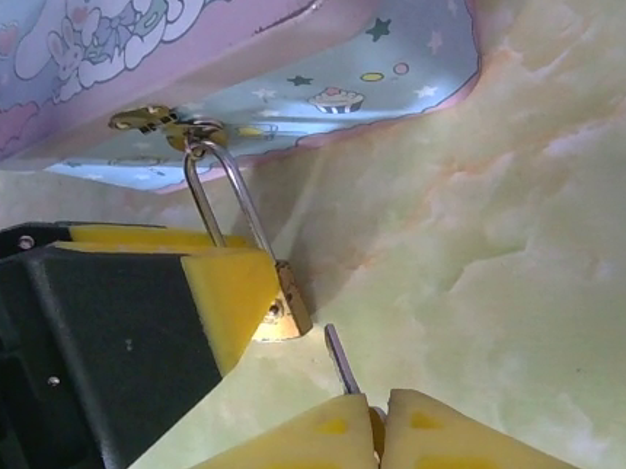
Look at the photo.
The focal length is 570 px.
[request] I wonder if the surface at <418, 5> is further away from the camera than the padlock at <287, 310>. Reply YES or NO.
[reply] NO
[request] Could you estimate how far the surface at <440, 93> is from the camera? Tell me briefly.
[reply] It's 168 mm away.
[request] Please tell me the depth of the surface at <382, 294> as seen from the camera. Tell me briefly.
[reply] It's 187 mm away.
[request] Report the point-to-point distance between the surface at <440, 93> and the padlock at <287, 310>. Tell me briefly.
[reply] Around 87 mm.
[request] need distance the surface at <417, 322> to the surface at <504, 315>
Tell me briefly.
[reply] Roughly 29 mm.
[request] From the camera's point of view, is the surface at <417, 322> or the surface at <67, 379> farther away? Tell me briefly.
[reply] The surface at <417, 322> is more distant.
